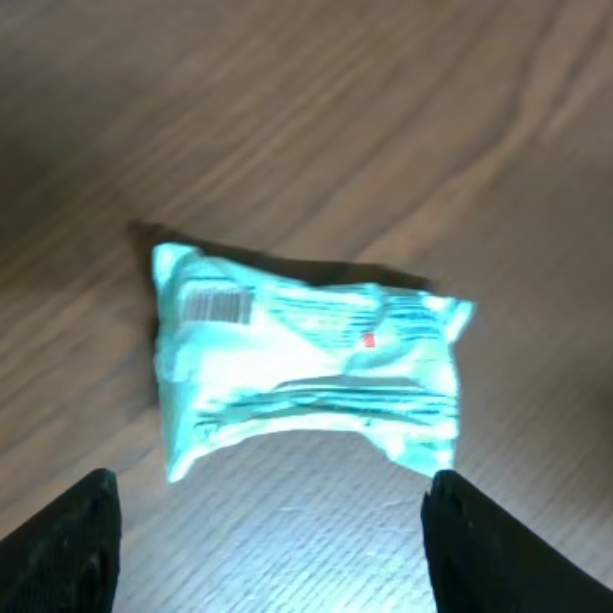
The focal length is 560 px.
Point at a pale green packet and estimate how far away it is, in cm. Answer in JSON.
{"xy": [288, 356], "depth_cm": 18.9}
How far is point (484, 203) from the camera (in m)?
0.245
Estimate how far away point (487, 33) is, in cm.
25.2
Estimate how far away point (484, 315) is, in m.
0.242
